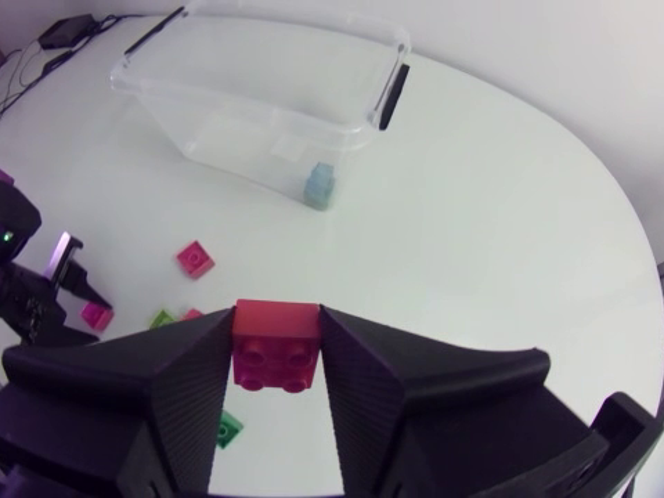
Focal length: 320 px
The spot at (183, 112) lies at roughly 27 centimetres from the camera.
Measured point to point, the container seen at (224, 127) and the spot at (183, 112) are 5 centimetres apart.
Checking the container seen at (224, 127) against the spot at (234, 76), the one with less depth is the container seen at (224, 127).
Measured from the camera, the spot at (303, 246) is 37 centimetres away.
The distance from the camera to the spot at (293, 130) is 22 centimetres.
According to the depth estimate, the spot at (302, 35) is 31 centimetres from the camera.
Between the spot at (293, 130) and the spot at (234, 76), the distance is 28 centimetres.
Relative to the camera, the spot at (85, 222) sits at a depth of 36 centimetres.
